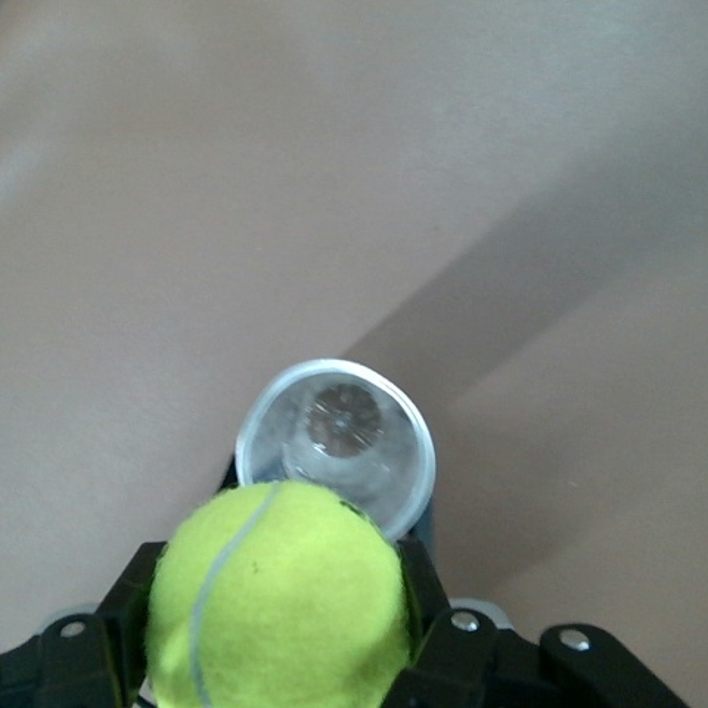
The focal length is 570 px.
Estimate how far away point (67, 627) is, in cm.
11.2
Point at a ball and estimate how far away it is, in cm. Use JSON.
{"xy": [276, 599], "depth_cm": 11.1}
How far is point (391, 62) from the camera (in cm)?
38.3
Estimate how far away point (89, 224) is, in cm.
43.0
